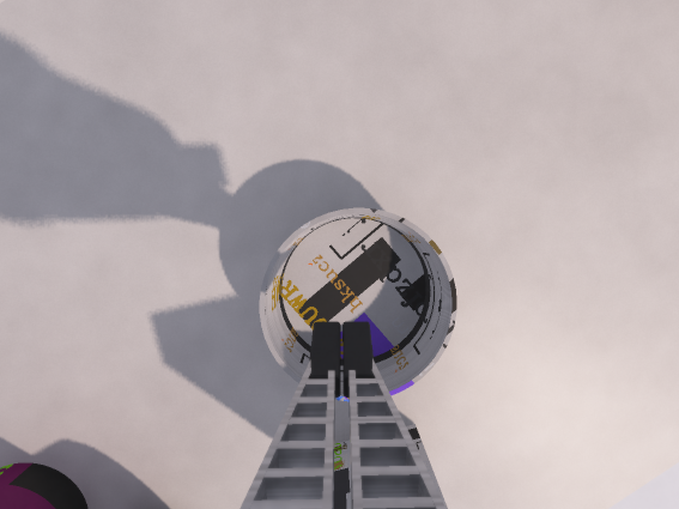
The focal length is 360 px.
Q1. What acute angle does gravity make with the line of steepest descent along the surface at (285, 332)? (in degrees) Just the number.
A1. 6

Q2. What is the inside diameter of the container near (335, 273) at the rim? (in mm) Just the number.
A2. 83

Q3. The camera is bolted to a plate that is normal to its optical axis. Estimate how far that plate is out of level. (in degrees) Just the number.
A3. 8

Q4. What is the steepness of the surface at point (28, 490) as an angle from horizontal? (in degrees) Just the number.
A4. 90

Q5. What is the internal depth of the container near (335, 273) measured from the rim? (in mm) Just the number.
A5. 32

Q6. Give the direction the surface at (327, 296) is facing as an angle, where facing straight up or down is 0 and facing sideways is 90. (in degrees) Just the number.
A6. 0

